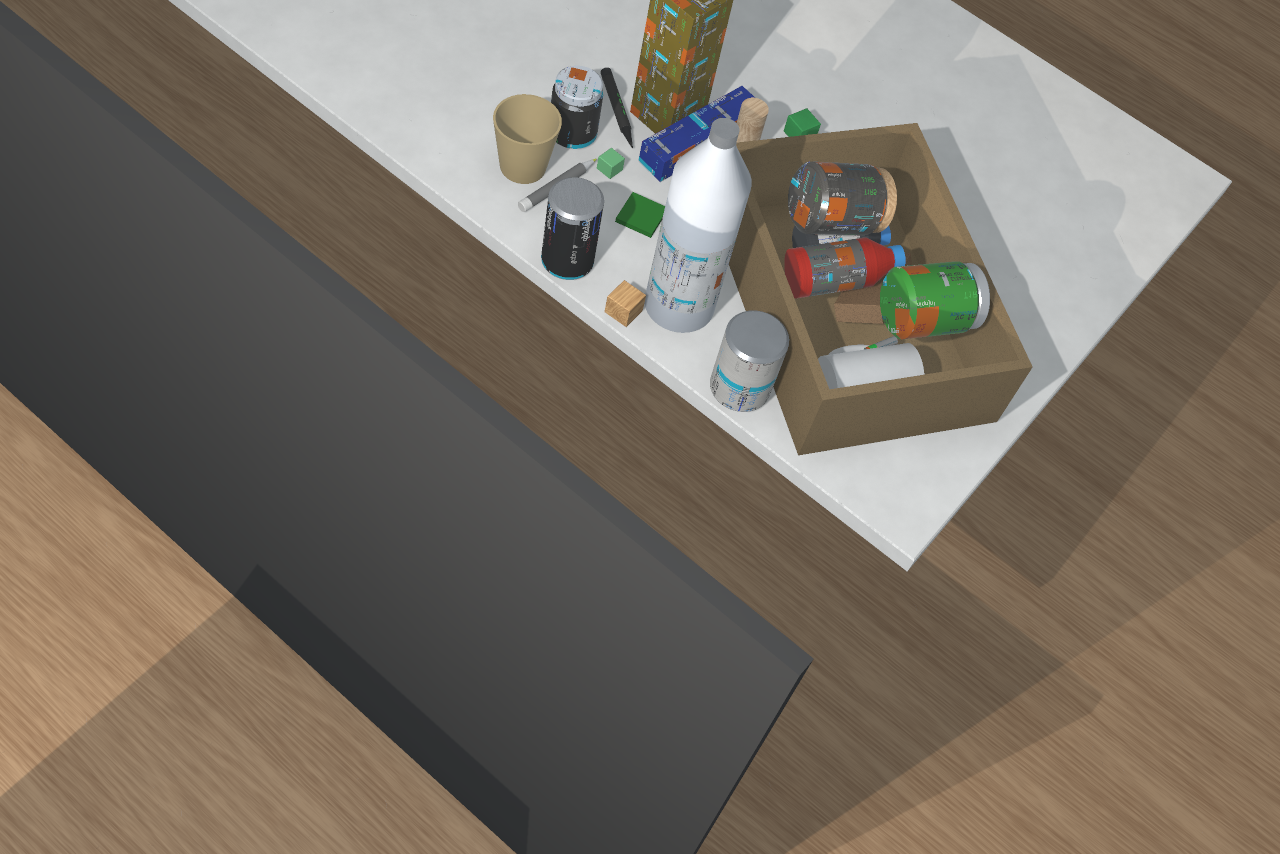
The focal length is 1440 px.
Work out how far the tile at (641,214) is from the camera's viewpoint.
approx. 1.84 metres
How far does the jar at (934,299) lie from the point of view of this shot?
approx. 1.65 metres
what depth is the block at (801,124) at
approx. 1.93 metres
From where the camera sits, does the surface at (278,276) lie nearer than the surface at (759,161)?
yes
